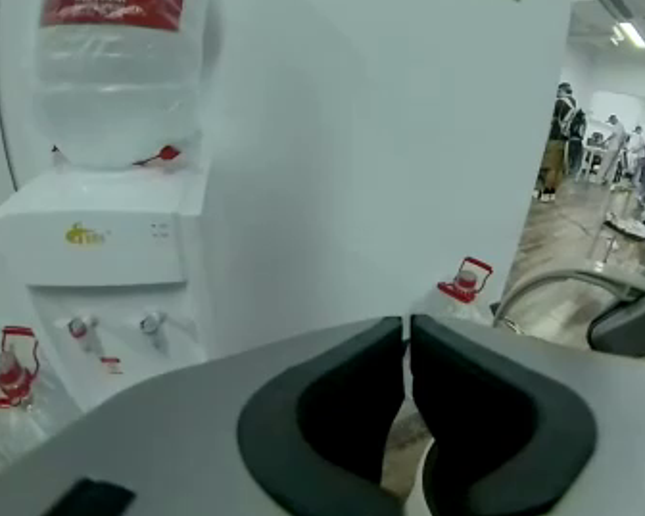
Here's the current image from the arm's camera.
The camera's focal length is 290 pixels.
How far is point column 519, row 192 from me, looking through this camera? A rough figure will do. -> Depth: 92 centimetres.
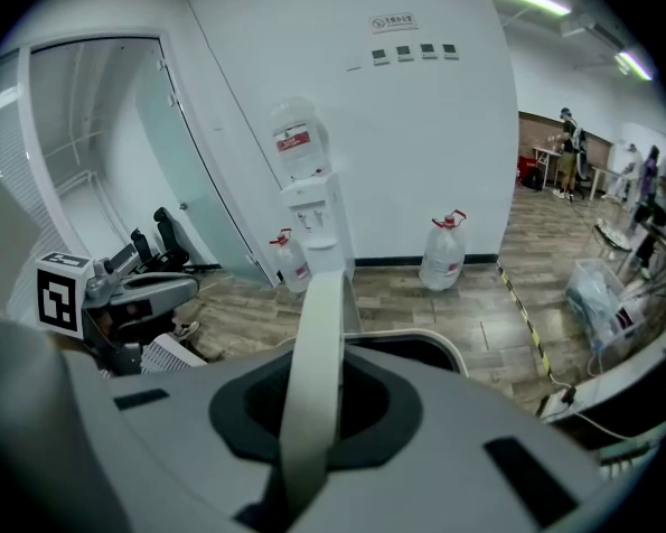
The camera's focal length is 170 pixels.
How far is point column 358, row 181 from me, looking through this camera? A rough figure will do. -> Depth: 100 centimetres.
